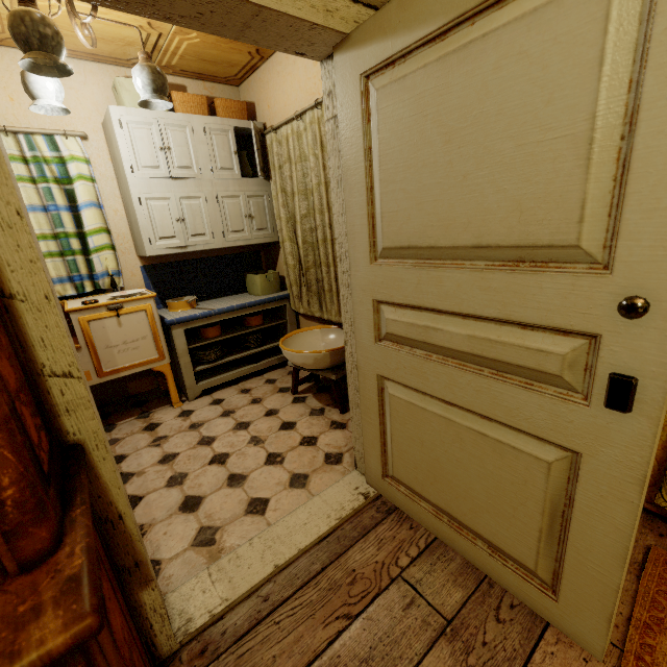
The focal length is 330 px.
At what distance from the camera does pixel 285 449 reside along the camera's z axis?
2.34 meters

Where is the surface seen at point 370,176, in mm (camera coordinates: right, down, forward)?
(148, -628, 1336)

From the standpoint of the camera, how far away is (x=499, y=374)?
1.13 m

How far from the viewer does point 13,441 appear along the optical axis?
54cm

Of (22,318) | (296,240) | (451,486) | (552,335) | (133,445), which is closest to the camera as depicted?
(22,318)

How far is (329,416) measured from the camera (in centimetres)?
270

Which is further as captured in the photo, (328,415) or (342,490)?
(328,415)

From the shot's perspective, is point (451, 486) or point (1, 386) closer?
point (1, 386)

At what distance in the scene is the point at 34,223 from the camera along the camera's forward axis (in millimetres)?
2662

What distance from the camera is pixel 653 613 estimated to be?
1.22 m

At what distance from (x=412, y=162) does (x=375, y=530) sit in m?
1.66

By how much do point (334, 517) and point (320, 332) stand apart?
1.74m

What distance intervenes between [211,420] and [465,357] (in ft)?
7.51

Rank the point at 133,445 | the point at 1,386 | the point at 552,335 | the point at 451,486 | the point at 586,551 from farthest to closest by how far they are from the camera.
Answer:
the point at 133,445 > the point at 451,486 > the point at 586,551 > the point at 552,335 > the point at 1,386

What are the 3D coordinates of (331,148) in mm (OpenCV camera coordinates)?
(-7, -824, 1486)

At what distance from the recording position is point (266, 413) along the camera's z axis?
2836 mm

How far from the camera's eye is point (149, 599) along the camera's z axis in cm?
115

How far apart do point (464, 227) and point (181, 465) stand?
227 cm

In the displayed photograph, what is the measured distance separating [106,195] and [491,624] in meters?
3.90

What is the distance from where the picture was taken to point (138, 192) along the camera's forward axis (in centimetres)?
272

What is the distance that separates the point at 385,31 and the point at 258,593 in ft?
7.20

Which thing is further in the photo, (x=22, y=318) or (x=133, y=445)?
(x=133, y=445)

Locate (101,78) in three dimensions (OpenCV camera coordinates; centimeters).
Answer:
(-196, -215, 281)
